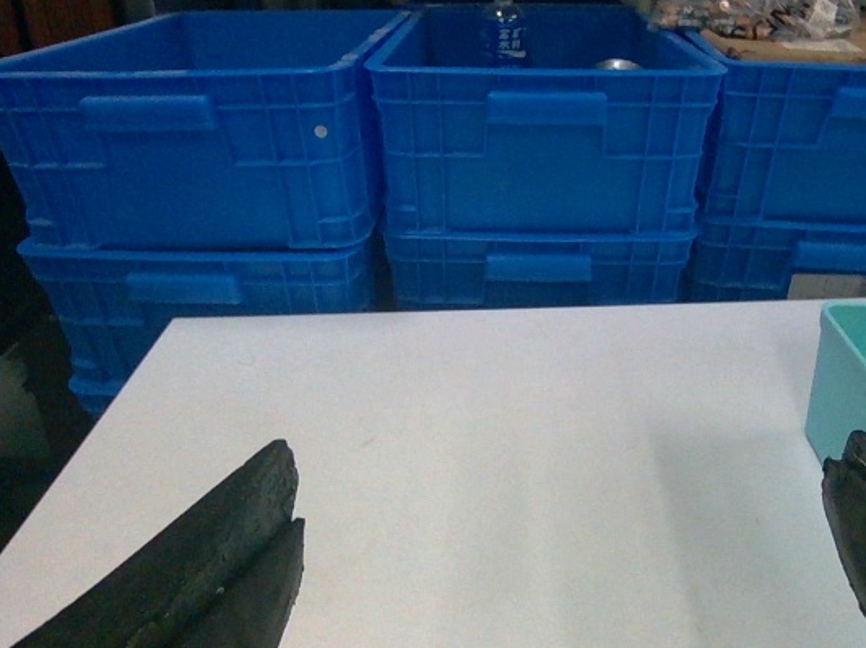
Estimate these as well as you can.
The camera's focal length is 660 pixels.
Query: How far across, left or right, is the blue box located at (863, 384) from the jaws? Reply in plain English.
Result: The lateral shift required before the jaws line up with the blue box located at (863, 384) is 19.3cm to the right.
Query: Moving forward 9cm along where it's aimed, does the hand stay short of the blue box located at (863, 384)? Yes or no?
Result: Yes
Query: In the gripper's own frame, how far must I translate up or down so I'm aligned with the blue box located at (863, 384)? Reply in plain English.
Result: In the end effector's frame, the vertical correction needed to align with the blue box located at (863, 384) is 16.1cm down.
